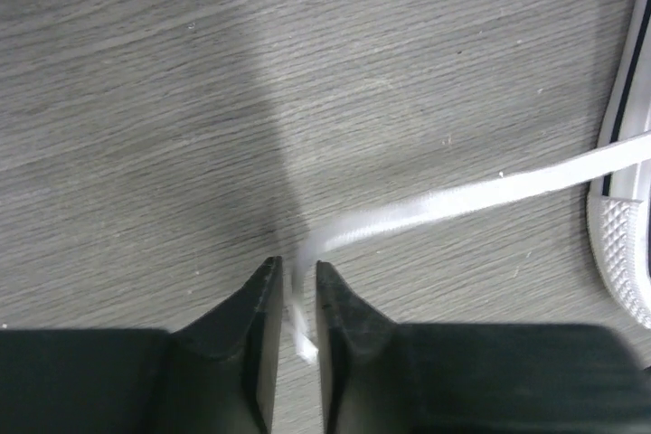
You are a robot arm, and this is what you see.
- How far forward until the jaws are level with the shoe near (637,198)? (Unit: metres) Number only.
= 0.031
- How far should the hand move laterally to line up with the shoe near (637,198)? (Unit: metres)
= 0.147 right
